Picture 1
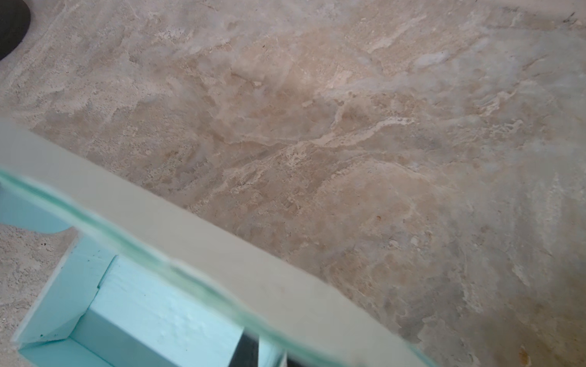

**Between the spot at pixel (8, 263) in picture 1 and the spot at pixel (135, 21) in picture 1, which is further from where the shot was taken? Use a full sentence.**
Comparing the spot at pixel (135, 21) in picture 1 with the spot at pixel (8, 263) in picture 1, the object at greater depth is the spot at pixel (135, 21) in picture 1.

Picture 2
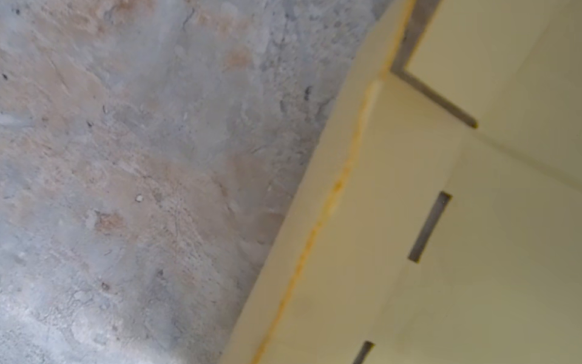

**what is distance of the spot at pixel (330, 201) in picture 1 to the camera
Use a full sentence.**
The spot at pixel (330, 201) in picture 1 sits 22.2 cm from the camera.

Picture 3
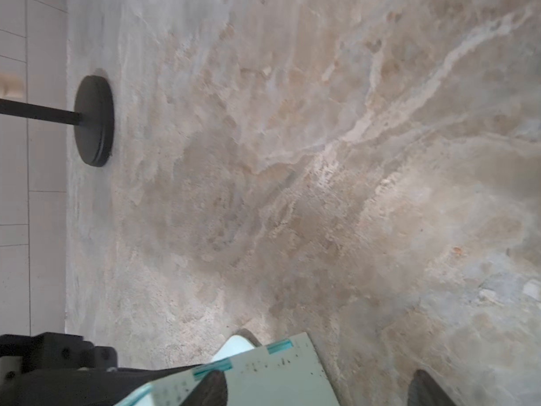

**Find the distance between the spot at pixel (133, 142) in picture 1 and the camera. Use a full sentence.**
The spot at pixel (133, 142) in picture 1 is at a depth of 23.7 cm.

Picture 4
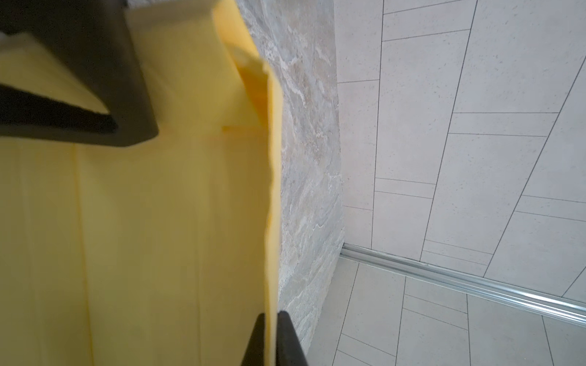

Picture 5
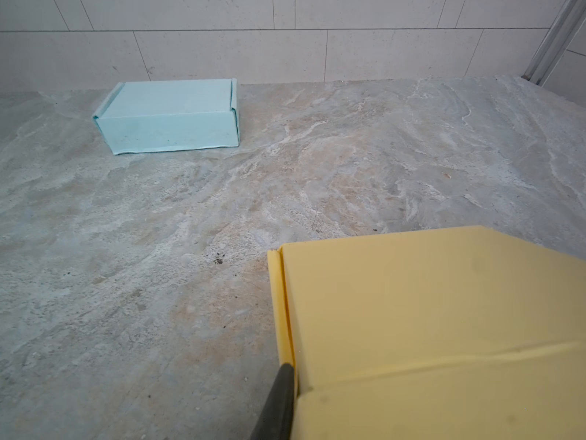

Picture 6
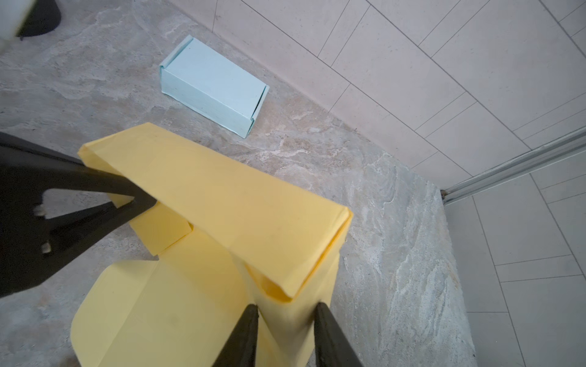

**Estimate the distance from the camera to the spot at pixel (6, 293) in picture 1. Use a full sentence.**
The z-distance from the camera to the spot at pixel (6, 293) in picture 1 is 18.7 cm.

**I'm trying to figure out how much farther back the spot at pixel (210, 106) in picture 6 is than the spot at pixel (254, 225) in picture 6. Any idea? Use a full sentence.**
Relative to the camera, the spot at pixel (210, 106) in picture 6 is deeper than the spot at pixel (254, 225) in picture 6 by 26.3 cm.

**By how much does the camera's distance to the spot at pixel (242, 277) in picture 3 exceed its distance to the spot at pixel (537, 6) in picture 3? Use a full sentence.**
Compared with the spot at pixel (537, 6) in picture 3, the spot at pixel (242, 277) in picture 3 is farther from the lens by 13.4 cm.

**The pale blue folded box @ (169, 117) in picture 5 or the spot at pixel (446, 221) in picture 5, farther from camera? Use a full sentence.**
Between the pale blue folded box @ (169, 117) in picture 5 and the spot at pixel (446, 221) in picture 5, the greater distance from the camera belongs to the pale blue folded box @ (169, 117) in picture 5.

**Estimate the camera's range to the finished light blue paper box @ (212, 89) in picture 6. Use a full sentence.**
The z-distance from the camera to the finished light blue paper box @ (212, 89) in picture 6 is 33.3 cm.

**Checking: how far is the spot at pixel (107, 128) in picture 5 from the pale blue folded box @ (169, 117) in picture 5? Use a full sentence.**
The straight-line distance between the spot at pixel (107, 128) in picture 5 and the pale blue folded box @ (169, 117) in picture 5 is 7.0 cm.

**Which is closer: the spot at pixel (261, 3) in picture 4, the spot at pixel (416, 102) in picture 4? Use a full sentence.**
Comparing the spot at pixel (261, 3) in picture 4 with the spot at pixel (416, 102) in picture 4, the nearer to the camera is the spot at pixel (261, 3) in picture 4.

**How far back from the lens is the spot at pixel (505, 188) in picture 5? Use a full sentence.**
The image puts the spot at pixel (505, 188) in picture 5 at a depth of 26.6 cm.

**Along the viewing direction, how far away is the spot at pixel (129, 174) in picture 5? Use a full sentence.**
The spot at pixel (129, 174) in picture 5 has a depth from the camera of 28.5 cm.

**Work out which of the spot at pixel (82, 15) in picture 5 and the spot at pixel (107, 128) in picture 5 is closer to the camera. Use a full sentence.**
Between the spot at pixel (82, 15) in picture 5 and the spot at pixel (107, 128) in picture 5, the one that comes first in depth is the spot at pixel (107, 128) in picture 5.

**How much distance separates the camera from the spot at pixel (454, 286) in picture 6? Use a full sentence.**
The camera's distance to the spot at pixel (454, 286) in picture 6 comes out to 47.1 cm.

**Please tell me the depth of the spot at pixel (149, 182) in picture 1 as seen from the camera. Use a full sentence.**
The spot at pixel (149, 182) in picture 1 is at a depth of 22.3 cm.

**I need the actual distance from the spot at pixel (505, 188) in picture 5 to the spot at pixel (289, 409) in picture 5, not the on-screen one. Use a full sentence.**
The spot at pixel (505, 188) in picture 5 and the spot at pixel (289, 409) in picture 5 sit about 32.0 cm from each other.

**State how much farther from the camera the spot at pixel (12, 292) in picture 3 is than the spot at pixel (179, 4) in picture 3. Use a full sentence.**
From the camera, the spot at pixel (12, 292) in picture 3 is more distant than the spot at pixel (179, 4) in picture 3 by 34.0 cm.

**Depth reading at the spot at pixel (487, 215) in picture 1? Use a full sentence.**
The spot at pixel (487, 215) in picture 1 sits 22.3 cm from the camera.

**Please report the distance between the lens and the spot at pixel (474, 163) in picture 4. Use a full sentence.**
The camera is separated from the spot at pixel (474, 163) in picture 4 by 51.2 cm.

